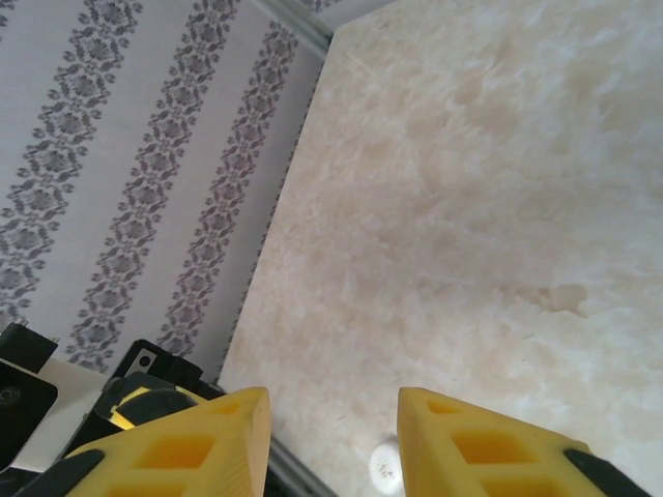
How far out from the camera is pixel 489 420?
73 mm

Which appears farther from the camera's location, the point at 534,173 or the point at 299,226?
the point at 299,226

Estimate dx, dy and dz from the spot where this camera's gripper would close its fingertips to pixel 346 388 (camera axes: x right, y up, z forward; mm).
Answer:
(18, -132, 408)

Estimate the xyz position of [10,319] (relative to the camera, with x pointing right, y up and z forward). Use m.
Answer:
(-0.464, -0.096, 0.582)

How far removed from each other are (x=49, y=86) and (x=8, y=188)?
156mm

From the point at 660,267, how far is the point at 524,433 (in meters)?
0.323

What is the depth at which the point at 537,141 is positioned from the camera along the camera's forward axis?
0.411 m

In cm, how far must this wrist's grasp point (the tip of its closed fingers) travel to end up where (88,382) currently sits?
18.5

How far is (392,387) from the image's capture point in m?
0.454

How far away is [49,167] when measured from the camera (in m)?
0.587

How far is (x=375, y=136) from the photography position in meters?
0.601

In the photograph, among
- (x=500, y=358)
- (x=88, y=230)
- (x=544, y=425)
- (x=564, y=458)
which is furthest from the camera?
(x=88, y=230)

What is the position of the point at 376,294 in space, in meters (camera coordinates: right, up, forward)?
(0.056, -0.052, 0.510)

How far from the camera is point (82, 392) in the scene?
0.697 ft

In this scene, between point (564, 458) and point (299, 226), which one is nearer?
point (564, 458)

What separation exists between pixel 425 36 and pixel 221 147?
39.2cm

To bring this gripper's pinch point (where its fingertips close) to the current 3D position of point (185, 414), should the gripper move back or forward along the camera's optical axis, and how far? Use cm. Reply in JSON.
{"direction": "back", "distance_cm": 1.8}

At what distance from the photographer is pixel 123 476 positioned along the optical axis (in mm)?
58

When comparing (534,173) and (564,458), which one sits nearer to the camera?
(564,458)

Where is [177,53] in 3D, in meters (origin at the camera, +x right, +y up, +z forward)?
(-0.258, 0.334, 0.676)

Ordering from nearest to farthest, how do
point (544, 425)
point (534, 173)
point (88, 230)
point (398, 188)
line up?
point (544, 425), point (534, 173), point (398, 188), point (88, 230)

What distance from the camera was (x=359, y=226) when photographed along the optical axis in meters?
0.570

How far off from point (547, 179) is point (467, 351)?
0.184 meters

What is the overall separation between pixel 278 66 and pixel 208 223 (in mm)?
334

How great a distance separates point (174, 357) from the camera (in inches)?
9.58

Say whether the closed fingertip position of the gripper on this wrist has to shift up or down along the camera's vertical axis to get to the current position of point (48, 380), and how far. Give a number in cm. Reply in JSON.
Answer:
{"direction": "down", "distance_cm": 2.7}

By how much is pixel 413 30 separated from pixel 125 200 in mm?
522
